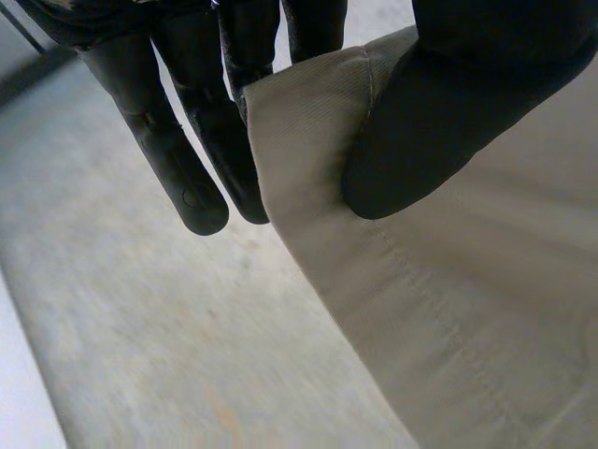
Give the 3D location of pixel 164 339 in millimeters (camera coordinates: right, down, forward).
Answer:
(-234, 193, 634)

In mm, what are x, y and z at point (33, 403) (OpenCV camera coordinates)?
(-462, 305, 630)

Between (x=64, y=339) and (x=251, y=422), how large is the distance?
1.318ft

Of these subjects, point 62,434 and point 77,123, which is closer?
point 62,434

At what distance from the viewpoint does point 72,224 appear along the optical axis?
817mm

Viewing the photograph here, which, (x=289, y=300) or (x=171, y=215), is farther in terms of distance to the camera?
(x=171, y=215)

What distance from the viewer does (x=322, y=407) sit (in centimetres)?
52.7

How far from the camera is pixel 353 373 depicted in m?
0.540

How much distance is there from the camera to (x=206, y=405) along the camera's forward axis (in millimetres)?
564

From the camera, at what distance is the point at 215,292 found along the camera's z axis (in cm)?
65.7

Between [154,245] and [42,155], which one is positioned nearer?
[154,245]

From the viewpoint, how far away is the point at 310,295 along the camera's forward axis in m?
0.614

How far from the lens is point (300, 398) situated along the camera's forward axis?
1.770 feet

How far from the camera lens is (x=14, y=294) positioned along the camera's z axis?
75.9 centimetres

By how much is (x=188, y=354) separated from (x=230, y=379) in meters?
0.089

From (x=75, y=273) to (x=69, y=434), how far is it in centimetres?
30.2

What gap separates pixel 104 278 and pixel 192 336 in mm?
244
